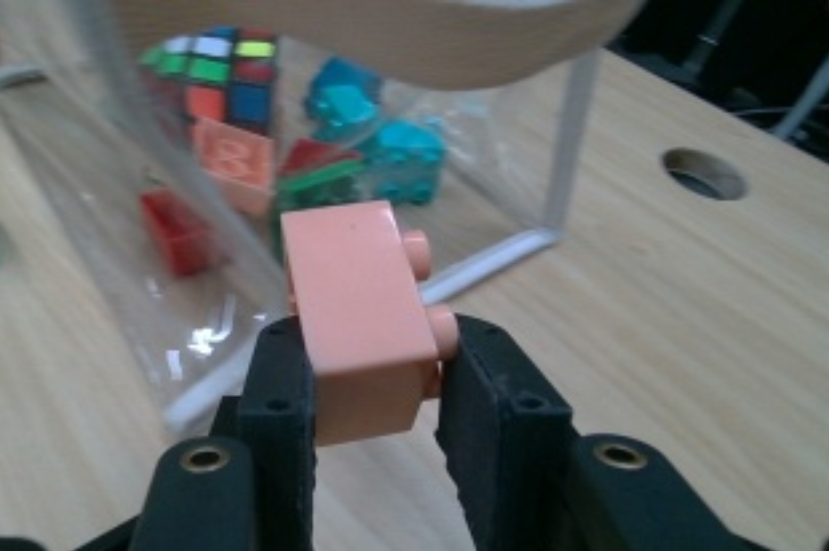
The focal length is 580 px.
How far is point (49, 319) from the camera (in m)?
0.22
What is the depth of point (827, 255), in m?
0.30
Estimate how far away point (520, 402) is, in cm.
7.6
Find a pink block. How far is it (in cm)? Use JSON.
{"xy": [381, 341], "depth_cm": 9.2}
